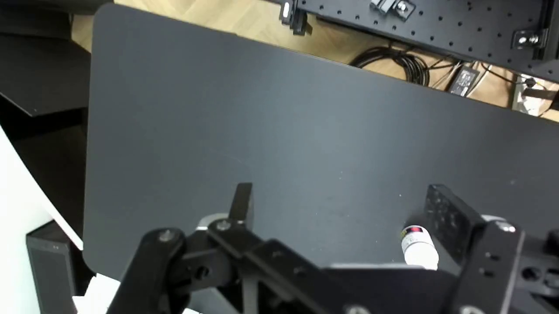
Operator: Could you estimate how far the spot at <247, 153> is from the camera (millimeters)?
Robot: ~675 mm
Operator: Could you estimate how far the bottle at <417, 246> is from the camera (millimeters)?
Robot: ~580 mm
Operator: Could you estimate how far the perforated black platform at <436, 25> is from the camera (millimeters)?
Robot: ~496 mm
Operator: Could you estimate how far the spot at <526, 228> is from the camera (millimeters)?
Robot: ~602 mm
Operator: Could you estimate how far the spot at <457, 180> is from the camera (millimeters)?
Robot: ~600 mm
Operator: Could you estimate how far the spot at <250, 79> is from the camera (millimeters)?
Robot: ~629 mm
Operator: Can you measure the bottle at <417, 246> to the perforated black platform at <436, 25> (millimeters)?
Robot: ~375 mm
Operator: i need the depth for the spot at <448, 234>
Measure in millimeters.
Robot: ~138 mm
